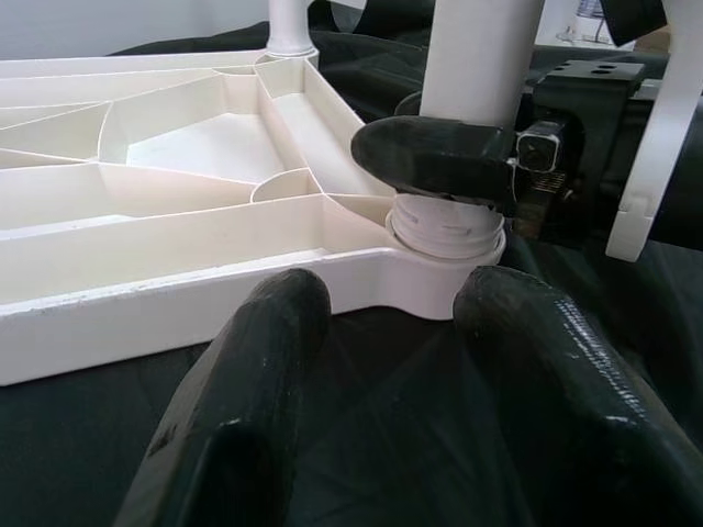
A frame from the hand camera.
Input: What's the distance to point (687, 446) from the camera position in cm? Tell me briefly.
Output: The camera is 4.1 cm from point (687, 446).
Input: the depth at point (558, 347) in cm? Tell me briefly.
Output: Roughly 4.9 cm.
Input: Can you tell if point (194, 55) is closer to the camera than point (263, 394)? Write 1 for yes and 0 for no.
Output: 0
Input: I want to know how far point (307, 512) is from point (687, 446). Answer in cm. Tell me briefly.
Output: roughly 4.5 cm
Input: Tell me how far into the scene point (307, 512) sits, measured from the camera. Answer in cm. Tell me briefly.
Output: Point (307, 512) sits about 6.1 cm away.
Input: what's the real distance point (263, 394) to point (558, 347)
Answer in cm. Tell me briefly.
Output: Roughly 3.2 cm in a straight line.
